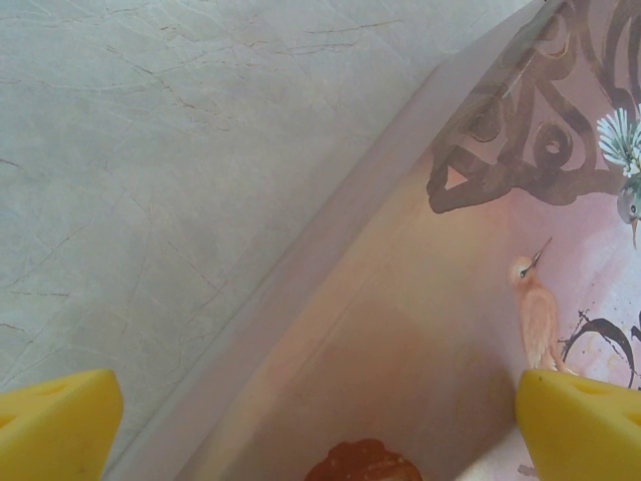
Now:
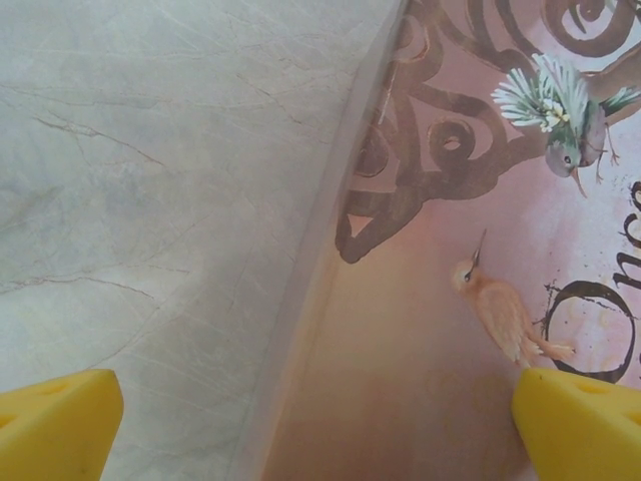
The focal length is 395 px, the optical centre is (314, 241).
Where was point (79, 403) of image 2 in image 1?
on the gripper
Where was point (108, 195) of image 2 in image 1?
out of view
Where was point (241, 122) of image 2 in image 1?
[119, 109]
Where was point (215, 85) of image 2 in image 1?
[80, 62]
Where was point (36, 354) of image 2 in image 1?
out of view
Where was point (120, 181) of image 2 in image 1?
out of view
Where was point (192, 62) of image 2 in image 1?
[43, 30]
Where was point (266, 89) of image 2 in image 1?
[148, 66]
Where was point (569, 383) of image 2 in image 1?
on the gripper
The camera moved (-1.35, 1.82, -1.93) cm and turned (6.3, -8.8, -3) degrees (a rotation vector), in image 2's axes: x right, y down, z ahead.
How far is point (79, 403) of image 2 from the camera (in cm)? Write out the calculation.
In image 1: it moves with the camera, so can't triangulate
Depth ≈ 7.8 cm
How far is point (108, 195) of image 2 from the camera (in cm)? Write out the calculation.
In image 1: out of view, so can't triangulate
Depth ≈ 16.1 cm
